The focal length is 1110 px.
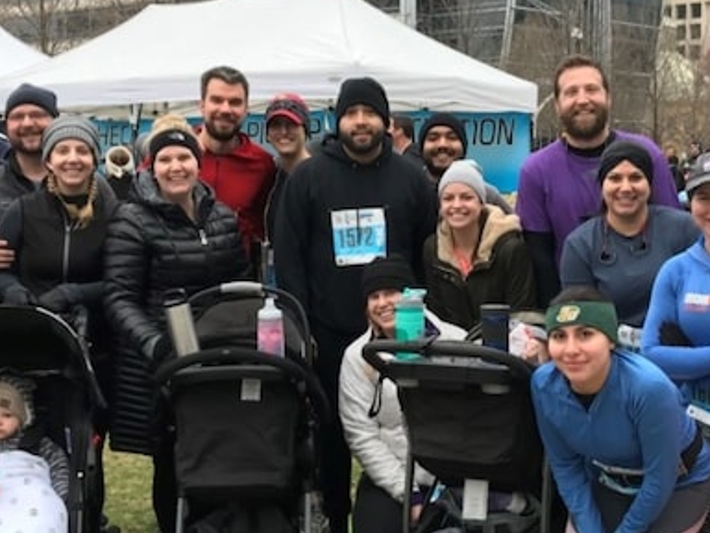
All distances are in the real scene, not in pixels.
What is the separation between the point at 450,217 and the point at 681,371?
120cm

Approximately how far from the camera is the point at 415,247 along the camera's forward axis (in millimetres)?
4817

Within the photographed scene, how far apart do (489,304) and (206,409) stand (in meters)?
1.18

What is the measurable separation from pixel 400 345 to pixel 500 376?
0.36m

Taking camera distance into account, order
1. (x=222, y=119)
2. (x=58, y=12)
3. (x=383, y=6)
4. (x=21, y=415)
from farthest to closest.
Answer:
(x=383, y=6) → (x=58, y=12) → (x=222, y=119) → (x=21, y=415)

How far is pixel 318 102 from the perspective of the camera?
11.1 m

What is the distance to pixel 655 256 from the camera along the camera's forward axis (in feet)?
13.1

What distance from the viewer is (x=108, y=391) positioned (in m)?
4.75

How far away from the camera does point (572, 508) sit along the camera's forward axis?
11.5 feet

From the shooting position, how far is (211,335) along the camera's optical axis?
431 centimetres

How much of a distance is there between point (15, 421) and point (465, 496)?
5.37ft

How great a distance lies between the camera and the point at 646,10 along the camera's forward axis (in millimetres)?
60288

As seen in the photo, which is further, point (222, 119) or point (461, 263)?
point (222, 119)

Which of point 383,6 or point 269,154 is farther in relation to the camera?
point 383,6

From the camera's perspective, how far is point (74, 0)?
34.2 metres

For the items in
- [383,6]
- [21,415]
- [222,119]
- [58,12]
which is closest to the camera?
[21,415]

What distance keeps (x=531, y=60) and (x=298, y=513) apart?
131 ft

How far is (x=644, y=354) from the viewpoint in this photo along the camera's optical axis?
12.2 ft

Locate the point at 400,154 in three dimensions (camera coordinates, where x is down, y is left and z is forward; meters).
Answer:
(-0.50, -0.21, 4.96)

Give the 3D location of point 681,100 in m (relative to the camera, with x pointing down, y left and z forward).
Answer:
(-6.70, -13.22, 44.17)

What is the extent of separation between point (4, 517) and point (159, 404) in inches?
26.6

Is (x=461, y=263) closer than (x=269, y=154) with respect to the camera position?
Yes

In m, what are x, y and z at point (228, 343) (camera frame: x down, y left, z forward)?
(0.30, 0.48, 4.31)
